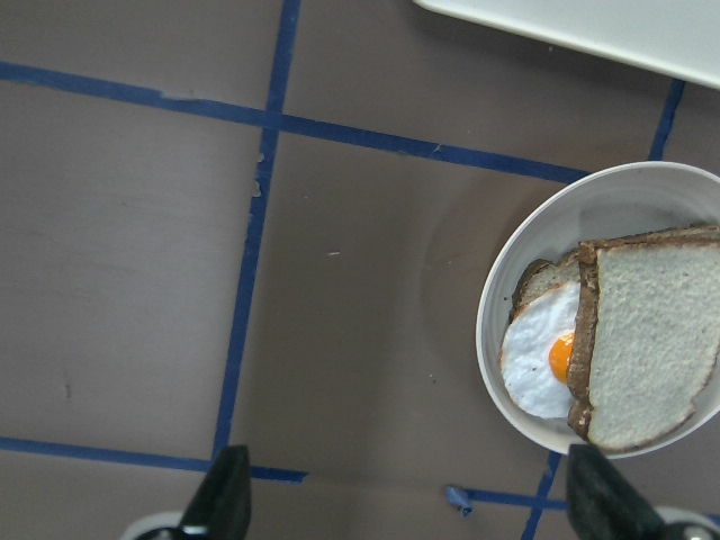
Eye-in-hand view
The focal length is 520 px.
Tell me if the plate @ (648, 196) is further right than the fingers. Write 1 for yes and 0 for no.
1
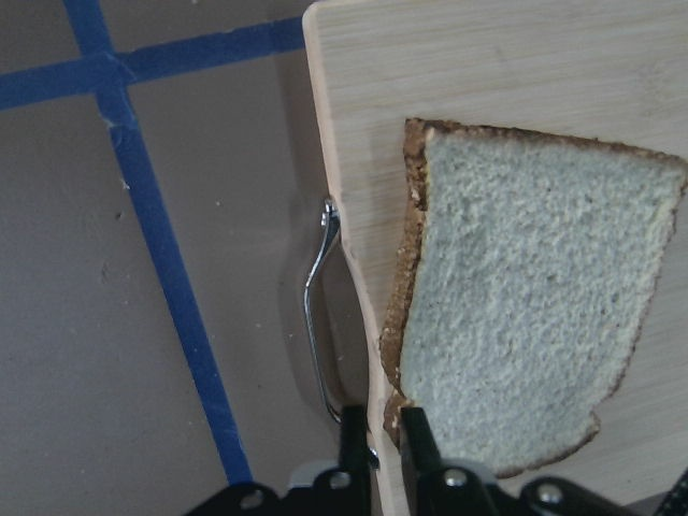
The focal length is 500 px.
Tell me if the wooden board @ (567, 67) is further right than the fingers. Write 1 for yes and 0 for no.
1
